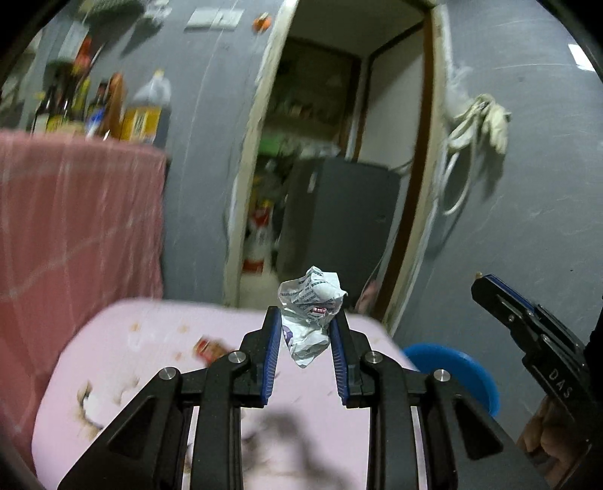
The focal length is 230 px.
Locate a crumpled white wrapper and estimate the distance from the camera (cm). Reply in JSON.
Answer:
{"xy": [311, 313], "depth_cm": 11.6}

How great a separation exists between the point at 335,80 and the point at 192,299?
2.091 meters

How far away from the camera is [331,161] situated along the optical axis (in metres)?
1.034

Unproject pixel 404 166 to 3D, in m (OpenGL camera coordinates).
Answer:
(0.596, 0.514, -1.196)

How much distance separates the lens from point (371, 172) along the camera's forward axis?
112.2 cm

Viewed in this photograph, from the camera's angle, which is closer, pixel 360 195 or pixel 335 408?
pixel 335 408

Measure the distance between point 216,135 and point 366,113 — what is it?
5.101ft

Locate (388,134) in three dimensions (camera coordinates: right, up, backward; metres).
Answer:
(0.585, 0.814, -1.350)

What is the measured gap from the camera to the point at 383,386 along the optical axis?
0.203 feet

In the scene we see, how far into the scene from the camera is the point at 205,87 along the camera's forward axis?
502mm

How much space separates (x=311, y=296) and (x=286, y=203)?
1449mm

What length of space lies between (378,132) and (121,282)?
1.735 metres

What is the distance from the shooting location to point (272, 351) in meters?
0.088

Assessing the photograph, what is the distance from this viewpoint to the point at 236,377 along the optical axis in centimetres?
7.1

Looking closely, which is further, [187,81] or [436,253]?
[436,253]

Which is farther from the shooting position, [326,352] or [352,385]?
[326,352]

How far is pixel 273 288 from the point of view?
1512mm

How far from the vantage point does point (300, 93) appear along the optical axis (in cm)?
166.6
